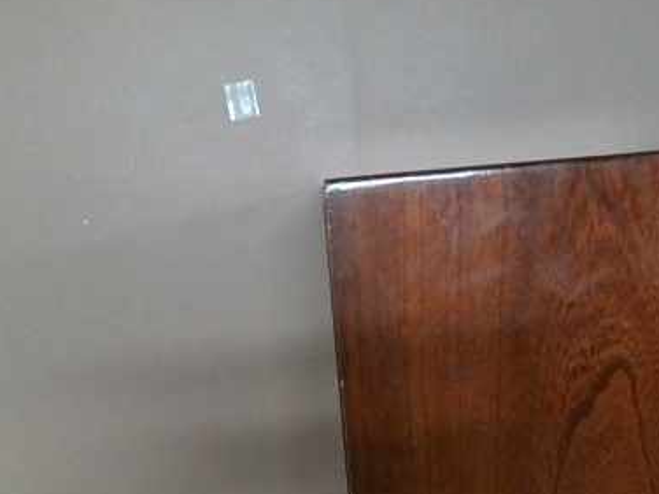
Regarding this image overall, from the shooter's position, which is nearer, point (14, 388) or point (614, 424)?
point (614, 424)

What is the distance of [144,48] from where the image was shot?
56.1 cm

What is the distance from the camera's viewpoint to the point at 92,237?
57.0 cm

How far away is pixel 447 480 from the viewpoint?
38.0 centimetres

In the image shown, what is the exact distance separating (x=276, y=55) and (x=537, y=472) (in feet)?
1.230

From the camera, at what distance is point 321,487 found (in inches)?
22.94

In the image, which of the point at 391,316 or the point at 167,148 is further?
the point at 167,148

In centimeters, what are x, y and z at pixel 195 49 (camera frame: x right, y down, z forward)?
(-10.9, -15.8, 56.3)

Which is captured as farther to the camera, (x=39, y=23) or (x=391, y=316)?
(x=39, y=23)

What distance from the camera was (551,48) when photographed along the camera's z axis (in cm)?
57.4

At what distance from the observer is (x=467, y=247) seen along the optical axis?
0.372m

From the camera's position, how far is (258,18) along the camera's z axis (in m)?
0.563

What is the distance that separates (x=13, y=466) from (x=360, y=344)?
1.282ft

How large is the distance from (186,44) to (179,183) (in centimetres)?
11.0

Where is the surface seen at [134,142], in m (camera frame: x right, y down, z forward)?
(-0.161, -0.085, 0.566)

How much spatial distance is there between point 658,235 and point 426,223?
0.417 feet

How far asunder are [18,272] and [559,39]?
0.489 metres

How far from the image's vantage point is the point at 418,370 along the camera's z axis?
1.230 ft

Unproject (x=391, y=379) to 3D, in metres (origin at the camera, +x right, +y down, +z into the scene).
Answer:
(0.035, 0.074, 0.375)

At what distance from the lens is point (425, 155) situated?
0.576 m

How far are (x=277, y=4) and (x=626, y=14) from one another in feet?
0.925
